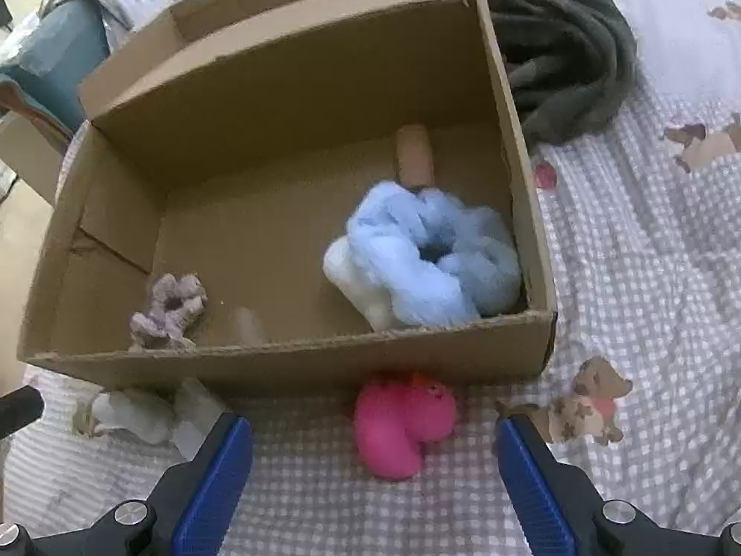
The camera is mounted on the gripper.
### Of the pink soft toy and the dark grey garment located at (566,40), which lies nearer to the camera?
pink soft toy

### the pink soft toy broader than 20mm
Yes.

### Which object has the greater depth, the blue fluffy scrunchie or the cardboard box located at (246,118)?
cardboard box

